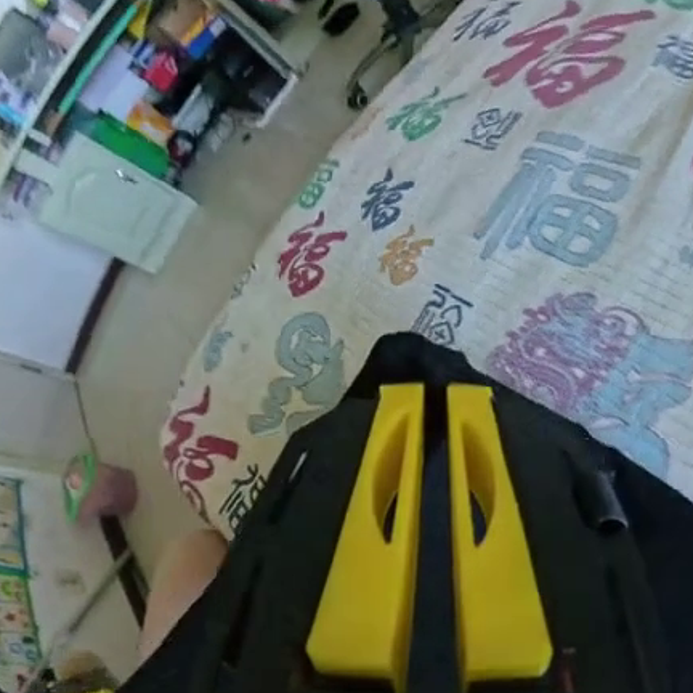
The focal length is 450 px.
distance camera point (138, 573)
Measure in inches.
55.1
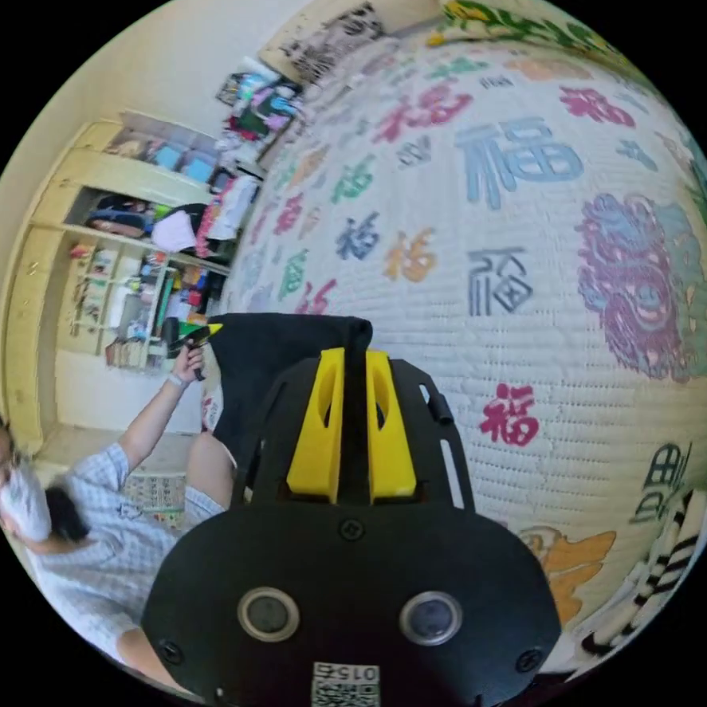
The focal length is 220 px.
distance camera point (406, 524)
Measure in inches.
1.7
